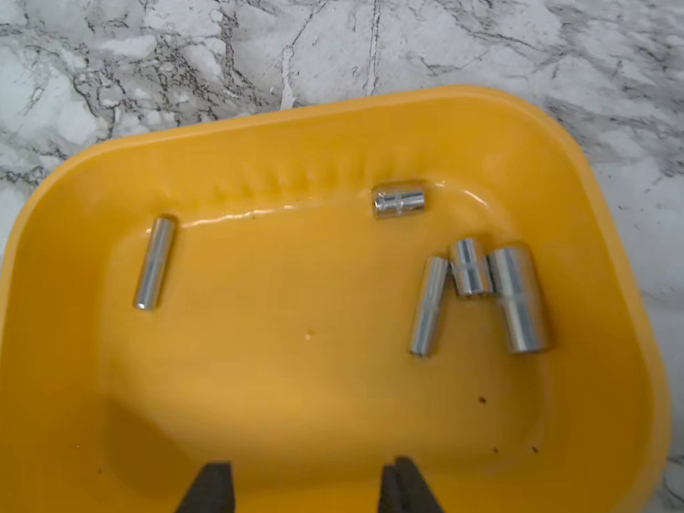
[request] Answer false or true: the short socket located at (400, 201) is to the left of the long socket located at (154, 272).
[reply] false
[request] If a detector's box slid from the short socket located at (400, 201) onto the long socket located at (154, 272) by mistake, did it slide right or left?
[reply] left
